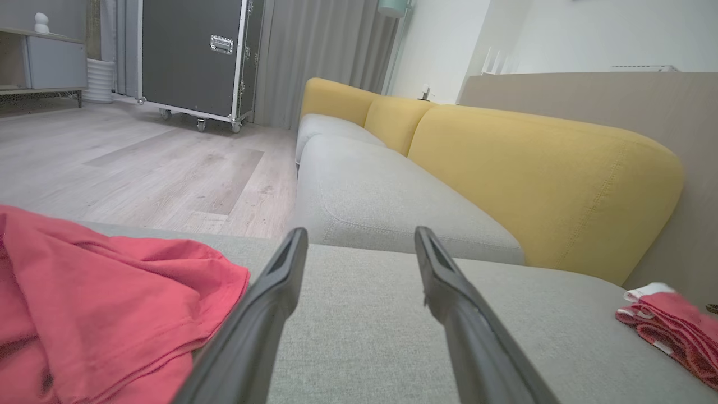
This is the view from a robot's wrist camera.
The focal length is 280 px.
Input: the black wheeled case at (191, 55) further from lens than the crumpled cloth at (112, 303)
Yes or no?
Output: yes
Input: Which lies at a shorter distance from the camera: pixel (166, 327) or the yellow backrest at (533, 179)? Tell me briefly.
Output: Pixel (166, 327) is closer to the camera.
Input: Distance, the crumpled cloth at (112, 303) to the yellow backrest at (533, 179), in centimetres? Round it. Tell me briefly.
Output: 91cm or so.
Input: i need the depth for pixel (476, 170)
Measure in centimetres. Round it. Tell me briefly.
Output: Approximately 102cm.
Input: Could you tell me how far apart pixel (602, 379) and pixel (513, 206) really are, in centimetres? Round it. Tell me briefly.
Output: About 63cm.
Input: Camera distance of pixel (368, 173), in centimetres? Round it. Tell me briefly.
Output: Roughly 85cm from the viewpoint.
